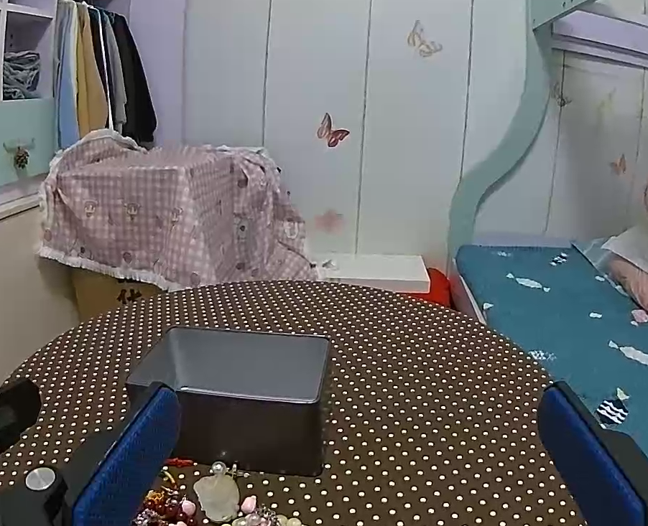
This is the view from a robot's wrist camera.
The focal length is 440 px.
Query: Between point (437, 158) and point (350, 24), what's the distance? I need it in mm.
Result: 629 millimetres.
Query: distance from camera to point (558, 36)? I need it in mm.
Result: 1395 millimetres.
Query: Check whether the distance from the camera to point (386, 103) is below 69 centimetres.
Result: No.
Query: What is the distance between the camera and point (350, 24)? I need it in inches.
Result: 60.3 inches.
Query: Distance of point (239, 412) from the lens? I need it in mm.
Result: 278 millimetres.
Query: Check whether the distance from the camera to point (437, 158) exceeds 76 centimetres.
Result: Yes.
